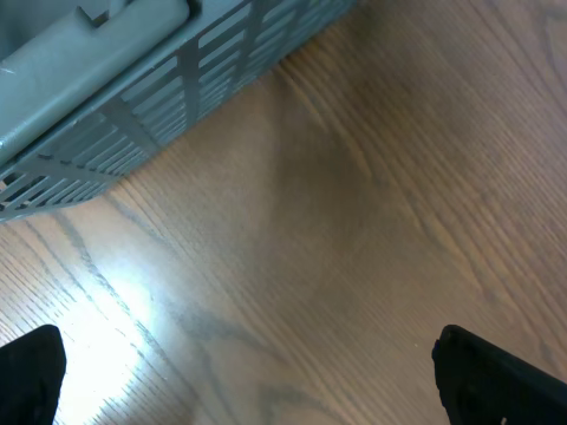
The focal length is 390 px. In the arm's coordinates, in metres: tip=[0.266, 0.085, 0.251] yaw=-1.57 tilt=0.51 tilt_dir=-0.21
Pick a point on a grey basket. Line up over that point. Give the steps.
Grey basket: pixel (71, 111)
Going straight down, the gripper lands at: (212, 260)
Error right in the image ≈ -0.040 m
Error up in the image ≈ 0.057 m
Image right, in the arm's axes = (cos(yaw), sin(yaw)) = (cos(-1.57), sin(-1.57)) = (0.001, -1.000)
Image up, in the arm's axes = (-sin(yaw), cos(yaw)) = (1.000, 0.001)
Move = error right × image right + error up × image up = -0.040 × (0.001, -1.000) + 0.057 × (1.000, 0.001) = (0.057, 0.040) m
Target = tip + move = (0.266, 0.085) + (0.057, 0.040) = (0.323, 0.125) m
Distance to move = √(0.057² + 0.040²) = 0.070 m
Lined up before moving (within 0.02 m)? 0.070 ≥ 0.02, so no
